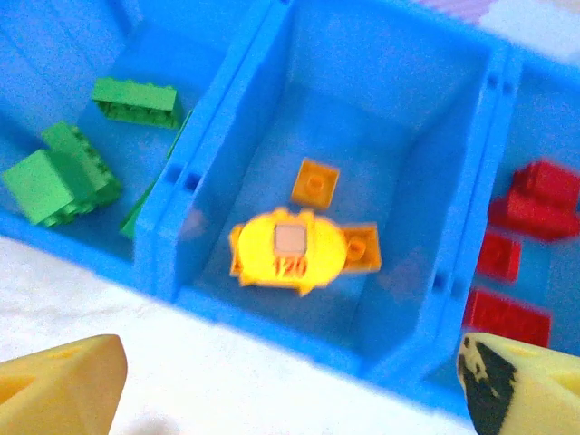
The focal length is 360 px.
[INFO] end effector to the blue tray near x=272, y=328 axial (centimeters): 10.3
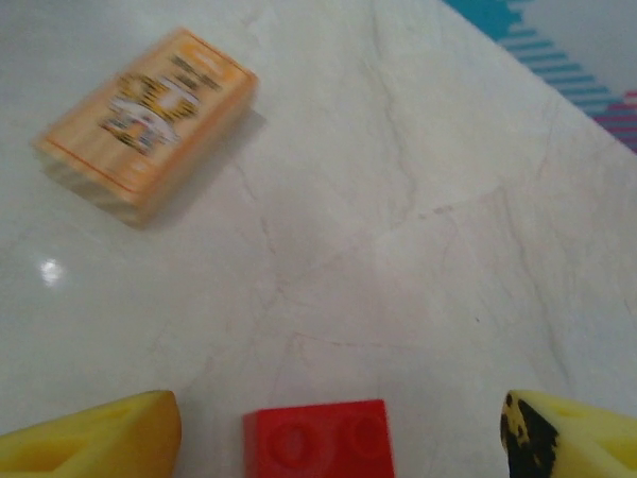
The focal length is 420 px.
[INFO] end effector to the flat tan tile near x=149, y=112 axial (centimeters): 5.3
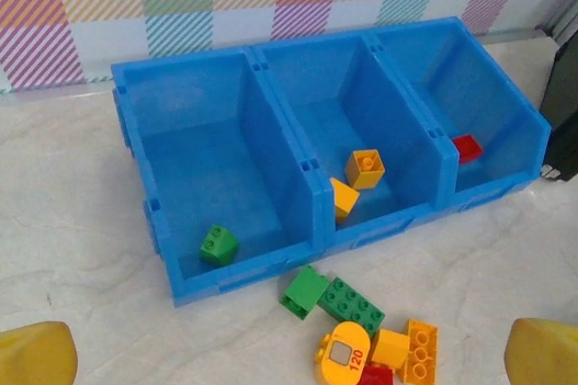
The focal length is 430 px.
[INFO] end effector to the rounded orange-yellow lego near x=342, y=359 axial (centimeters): 21.9
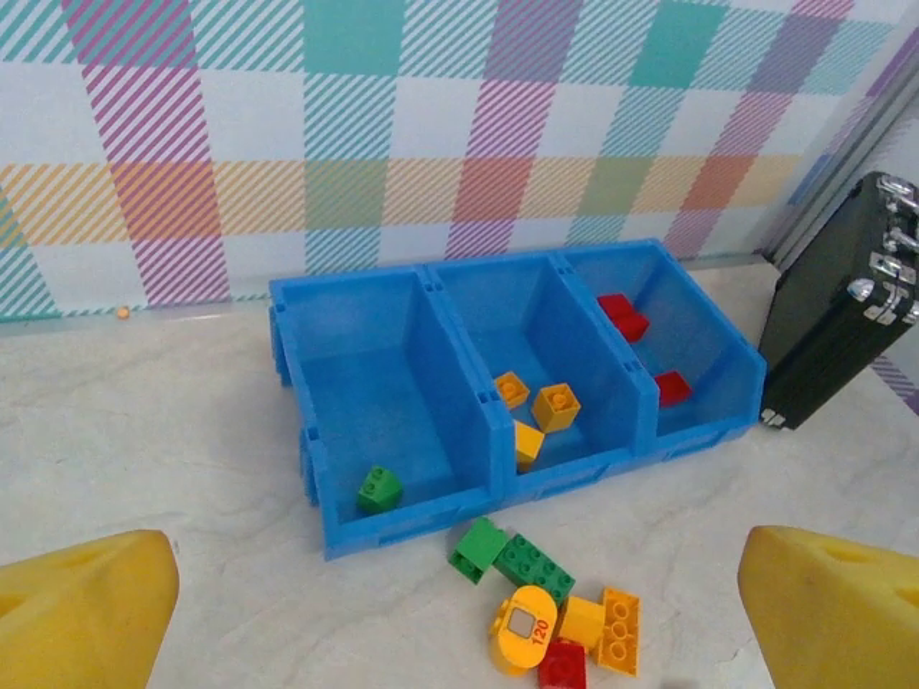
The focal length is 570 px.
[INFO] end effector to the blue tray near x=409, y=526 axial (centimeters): 28.3
